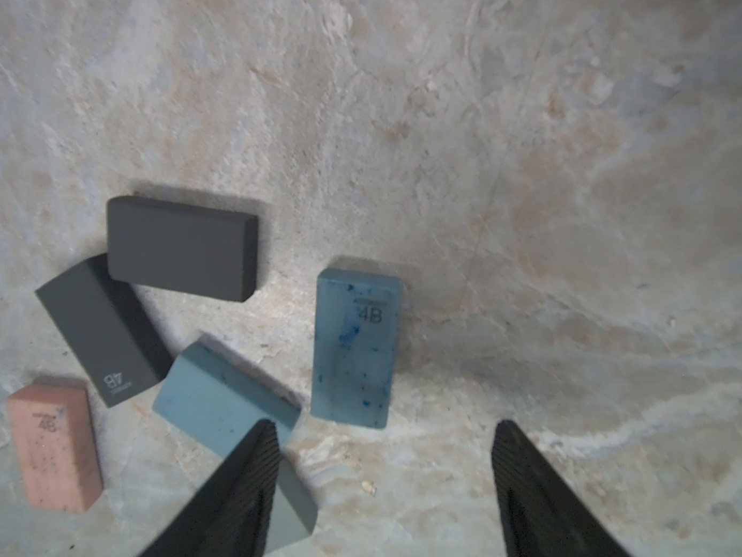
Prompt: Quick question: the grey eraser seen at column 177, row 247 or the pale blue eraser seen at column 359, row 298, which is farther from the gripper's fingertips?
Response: the grey eraser

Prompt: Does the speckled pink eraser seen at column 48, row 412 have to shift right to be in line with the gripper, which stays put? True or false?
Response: true

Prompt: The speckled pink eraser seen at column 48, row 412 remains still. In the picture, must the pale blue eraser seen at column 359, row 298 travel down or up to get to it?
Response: down

